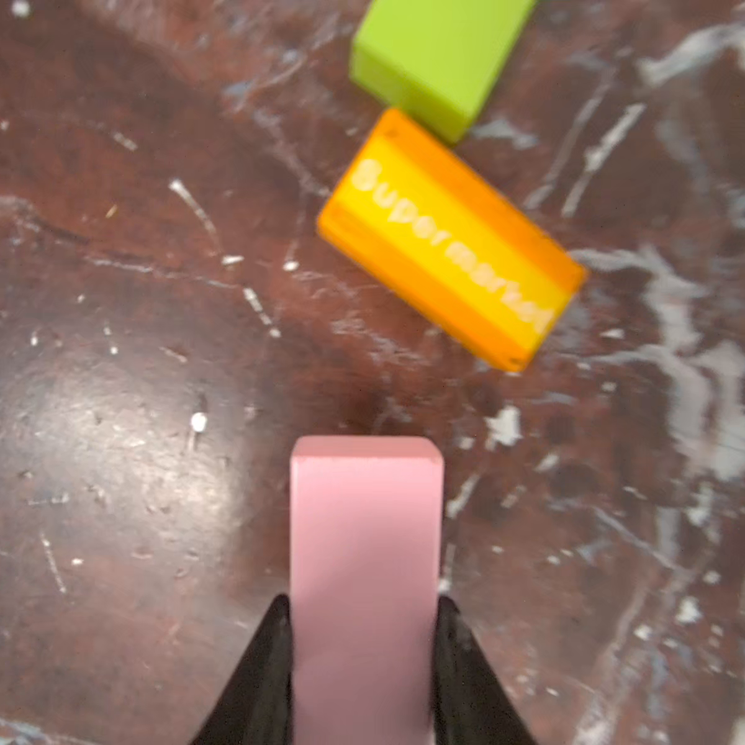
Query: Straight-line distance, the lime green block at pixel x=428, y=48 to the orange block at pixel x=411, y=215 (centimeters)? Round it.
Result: Roughly 3 cm
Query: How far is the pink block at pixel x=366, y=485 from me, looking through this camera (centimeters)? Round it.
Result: Roughly 8 cm
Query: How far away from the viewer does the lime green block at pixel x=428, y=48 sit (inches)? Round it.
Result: Roughly 4 in
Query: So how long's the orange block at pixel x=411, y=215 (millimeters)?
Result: Roughly 58 mm
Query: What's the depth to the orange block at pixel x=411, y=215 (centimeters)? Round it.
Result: Roughly 10 cm
